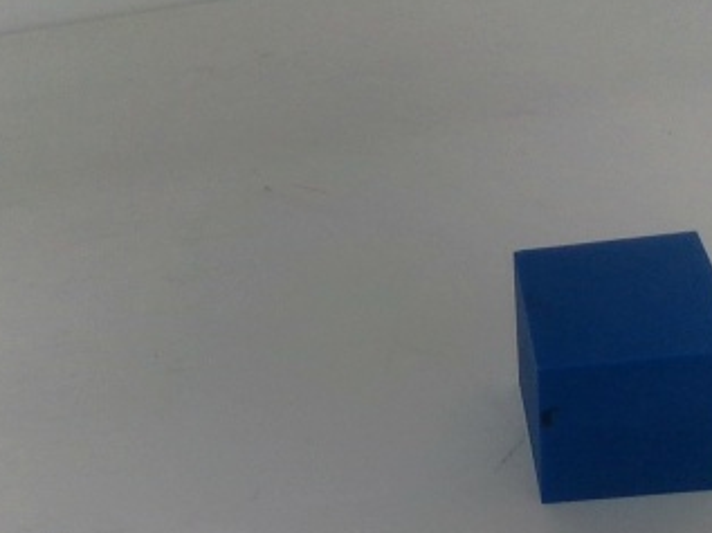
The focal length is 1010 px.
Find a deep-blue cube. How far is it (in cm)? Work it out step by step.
Position in the image: (630, 333)
Edge pixels: (623, 242), (643, 493)
Apparent size = sqrt((643 - 623)^2 + (493 - 242)^2) = 252 px
Real size: about 6.8 cm
Depth = focal length * real size / apparent size = 1010 * 6.8 / 252 = 27.3 cm
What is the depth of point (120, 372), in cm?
35.2
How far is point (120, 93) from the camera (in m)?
0.529
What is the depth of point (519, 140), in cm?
43.6
